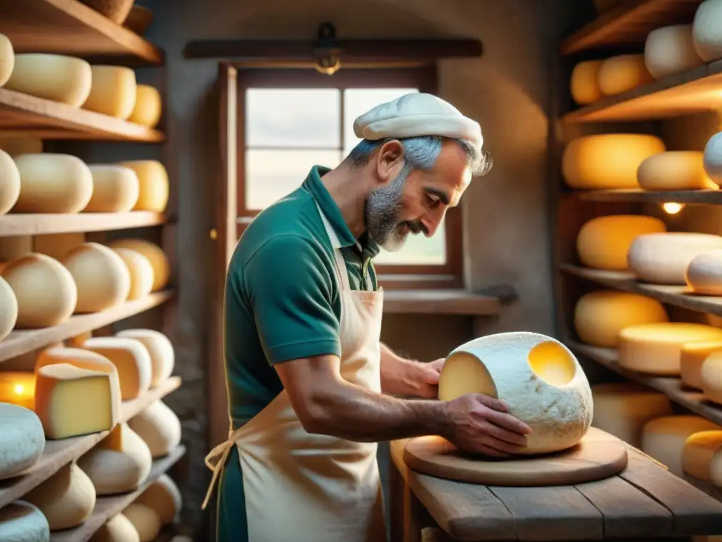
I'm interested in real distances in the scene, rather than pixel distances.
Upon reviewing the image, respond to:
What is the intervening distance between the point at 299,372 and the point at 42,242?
235 cm

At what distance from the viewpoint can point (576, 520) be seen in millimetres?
1608

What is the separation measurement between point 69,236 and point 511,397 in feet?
8.10

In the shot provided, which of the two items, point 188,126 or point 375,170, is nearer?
point 375,170

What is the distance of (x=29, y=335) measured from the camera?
2.63 meters

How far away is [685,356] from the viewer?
292 cm

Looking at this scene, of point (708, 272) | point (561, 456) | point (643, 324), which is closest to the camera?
point (561, 456)

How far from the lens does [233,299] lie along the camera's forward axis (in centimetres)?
192

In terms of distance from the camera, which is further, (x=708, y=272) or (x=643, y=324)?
(x=643, y=324)

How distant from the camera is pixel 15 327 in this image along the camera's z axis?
2.75m

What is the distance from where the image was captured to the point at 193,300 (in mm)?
4050

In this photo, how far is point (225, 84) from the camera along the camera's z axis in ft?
12.2

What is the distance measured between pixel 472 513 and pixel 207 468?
265 cm

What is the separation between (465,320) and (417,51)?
1199 mm

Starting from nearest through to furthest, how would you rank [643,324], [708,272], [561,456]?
[561,456]
[708,272]
[643,324]

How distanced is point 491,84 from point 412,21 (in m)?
0.44

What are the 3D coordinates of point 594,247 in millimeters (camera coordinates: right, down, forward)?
(934, -93, 3663)

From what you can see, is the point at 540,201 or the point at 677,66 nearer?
the point at 677,66

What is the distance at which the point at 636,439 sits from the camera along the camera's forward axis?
3445 millimetres

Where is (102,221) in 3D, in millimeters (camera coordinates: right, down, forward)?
(-904, -174, 3200)

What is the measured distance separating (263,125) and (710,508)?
116 inches

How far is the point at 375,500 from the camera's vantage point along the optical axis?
211cm

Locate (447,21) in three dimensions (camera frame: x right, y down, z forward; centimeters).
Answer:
(37, -107, 394)
